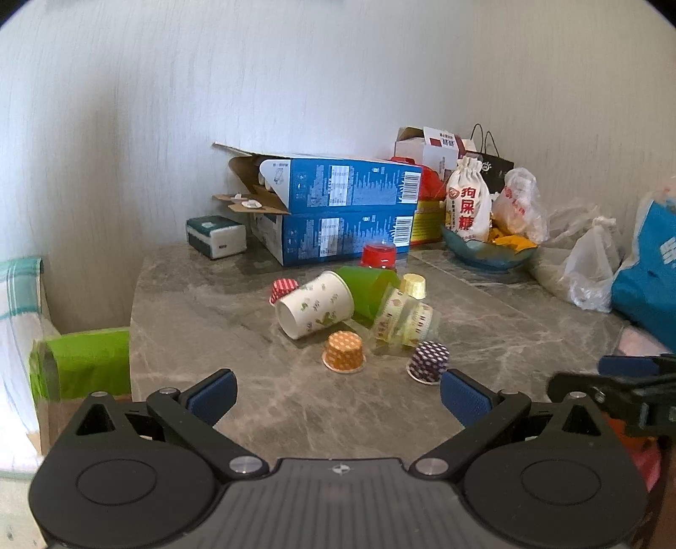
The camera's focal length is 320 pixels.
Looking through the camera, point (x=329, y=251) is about 63.8 cm away.
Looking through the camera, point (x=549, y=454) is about 5.4 cm away.
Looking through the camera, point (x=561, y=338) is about 42.9 cm away.
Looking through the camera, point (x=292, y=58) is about 63.6 cm away.
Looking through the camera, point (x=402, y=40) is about 73.9 cm away.
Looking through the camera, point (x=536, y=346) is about 41.0 cm away.
